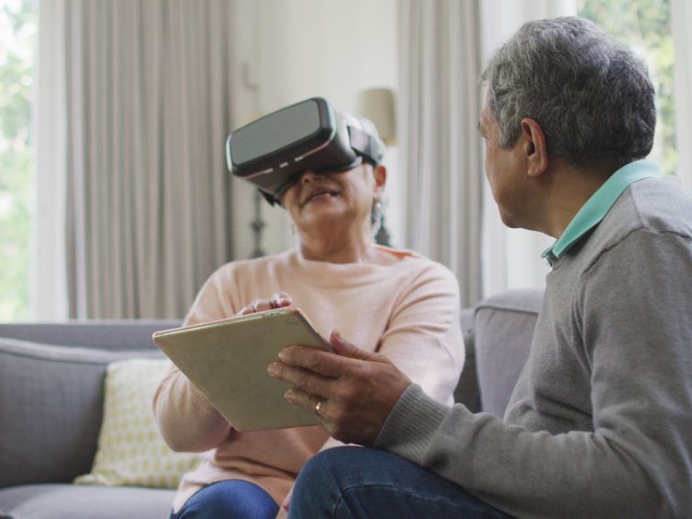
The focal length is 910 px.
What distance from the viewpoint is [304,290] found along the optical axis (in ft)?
5.69

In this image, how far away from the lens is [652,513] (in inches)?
33.3

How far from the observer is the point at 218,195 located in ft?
14.2

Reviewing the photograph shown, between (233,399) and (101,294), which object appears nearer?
(233,399)

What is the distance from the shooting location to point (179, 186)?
13.9 feet

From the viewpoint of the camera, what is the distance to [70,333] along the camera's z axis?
255 centimetres

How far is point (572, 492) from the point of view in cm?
87

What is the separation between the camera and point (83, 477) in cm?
225

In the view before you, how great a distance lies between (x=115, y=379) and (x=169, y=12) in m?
2.40

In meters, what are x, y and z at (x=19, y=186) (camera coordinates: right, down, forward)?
(-1.48, -0.33, 4.17)

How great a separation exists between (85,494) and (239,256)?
243 cm

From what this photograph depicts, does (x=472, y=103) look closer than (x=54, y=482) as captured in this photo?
No

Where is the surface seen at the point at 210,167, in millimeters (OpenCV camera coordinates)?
(-645, -441, 4354)

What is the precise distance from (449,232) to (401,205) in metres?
0.34

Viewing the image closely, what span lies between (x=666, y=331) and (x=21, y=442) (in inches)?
71.5

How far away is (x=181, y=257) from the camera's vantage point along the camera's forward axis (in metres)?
4.22

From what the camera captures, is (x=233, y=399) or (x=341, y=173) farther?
(x=341, y=173)

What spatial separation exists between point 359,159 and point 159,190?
2.64 metres

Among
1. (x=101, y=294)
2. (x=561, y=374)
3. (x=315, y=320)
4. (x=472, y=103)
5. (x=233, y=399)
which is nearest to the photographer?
(x=561, y=374)

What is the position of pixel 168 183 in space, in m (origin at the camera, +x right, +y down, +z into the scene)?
(-0.81, -0.35, 4.21)

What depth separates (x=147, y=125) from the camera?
4193 mm

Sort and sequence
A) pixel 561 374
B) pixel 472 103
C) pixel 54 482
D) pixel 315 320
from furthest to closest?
1. pixel 472 103
2. pixel 54 482
3. pixel 315 320
4. pixel 561 374

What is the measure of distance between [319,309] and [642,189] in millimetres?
802
